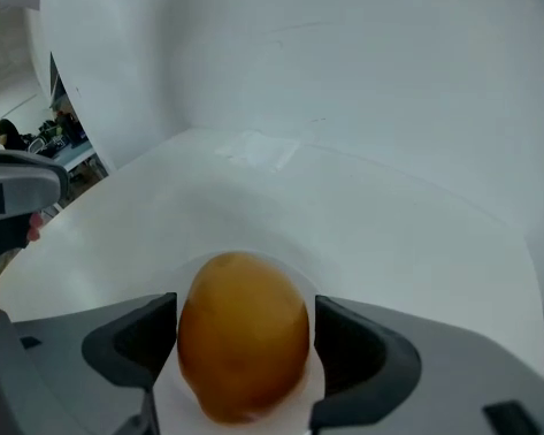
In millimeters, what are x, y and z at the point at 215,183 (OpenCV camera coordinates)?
(-82, -50, 241)

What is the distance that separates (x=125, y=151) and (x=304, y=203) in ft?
2.05

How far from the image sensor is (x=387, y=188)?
225mm

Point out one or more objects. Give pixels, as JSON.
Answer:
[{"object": "food", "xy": [244, 335]}]

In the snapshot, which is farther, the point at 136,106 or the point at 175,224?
the point at 136,106

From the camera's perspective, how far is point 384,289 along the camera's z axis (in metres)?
0.14

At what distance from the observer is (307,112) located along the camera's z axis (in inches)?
10.18

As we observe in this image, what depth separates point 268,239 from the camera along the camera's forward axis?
181 millimetres

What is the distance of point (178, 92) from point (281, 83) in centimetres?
28.7

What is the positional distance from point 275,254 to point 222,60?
0.35m

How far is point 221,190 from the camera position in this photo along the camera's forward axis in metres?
0.23

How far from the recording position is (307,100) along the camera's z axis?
24.5cm

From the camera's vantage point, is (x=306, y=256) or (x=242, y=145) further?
(x=242, y=145)

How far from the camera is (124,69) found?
311 mm

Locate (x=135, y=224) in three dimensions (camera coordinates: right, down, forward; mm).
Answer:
(-188, 12, 196)

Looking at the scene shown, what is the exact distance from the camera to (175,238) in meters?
0.18

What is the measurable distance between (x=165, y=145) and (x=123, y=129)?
0.879 feet

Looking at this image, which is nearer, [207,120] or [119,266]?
[119,266]
